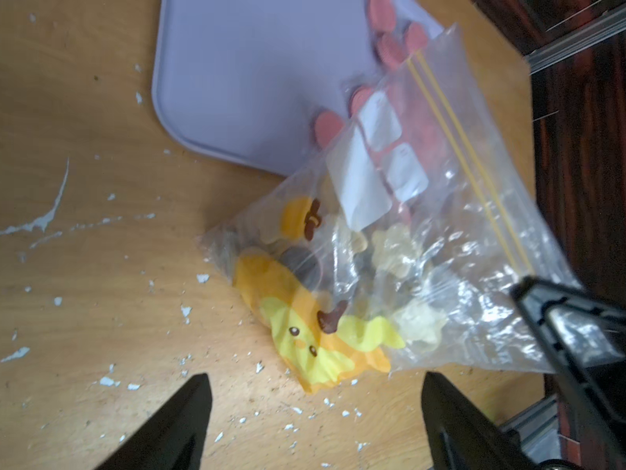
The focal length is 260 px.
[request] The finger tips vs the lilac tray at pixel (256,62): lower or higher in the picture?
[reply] Lower.
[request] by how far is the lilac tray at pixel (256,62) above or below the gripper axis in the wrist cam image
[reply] Up: 11 cm.
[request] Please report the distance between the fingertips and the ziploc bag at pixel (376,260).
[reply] 7 cm.
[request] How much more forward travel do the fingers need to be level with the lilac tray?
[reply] 22 cm.
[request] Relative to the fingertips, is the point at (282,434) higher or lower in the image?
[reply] Lower.
